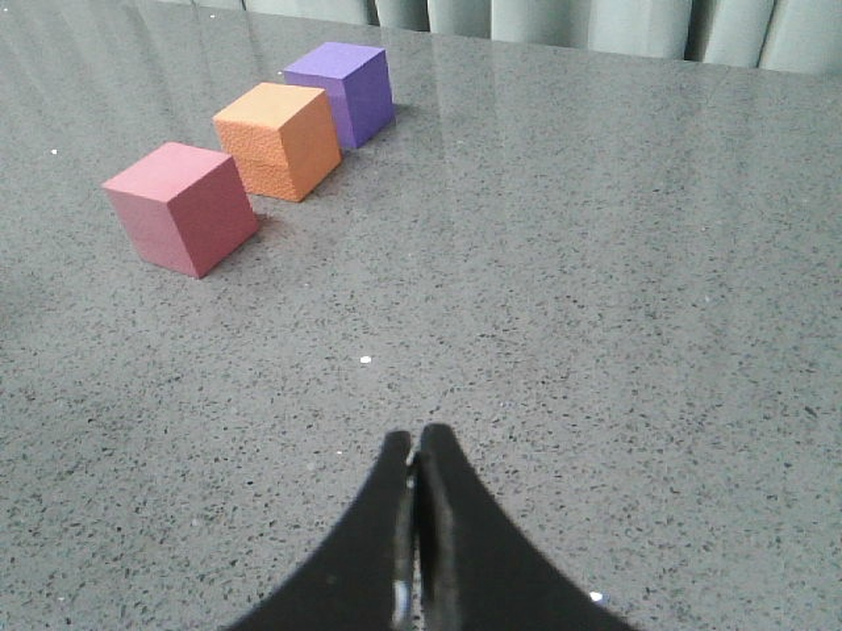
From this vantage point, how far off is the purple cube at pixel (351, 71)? 19.6 inches.
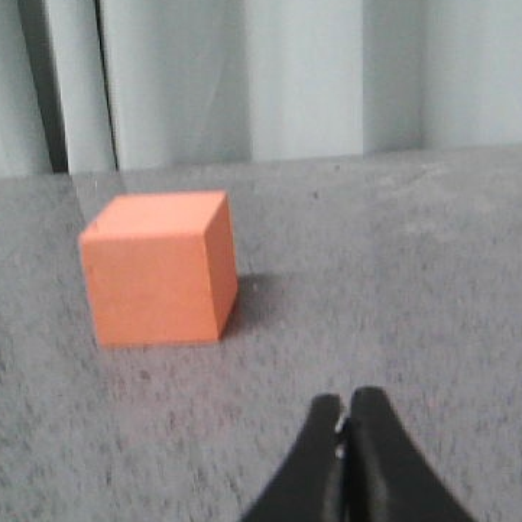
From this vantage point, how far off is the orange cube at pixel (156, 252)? 13.5 inches.
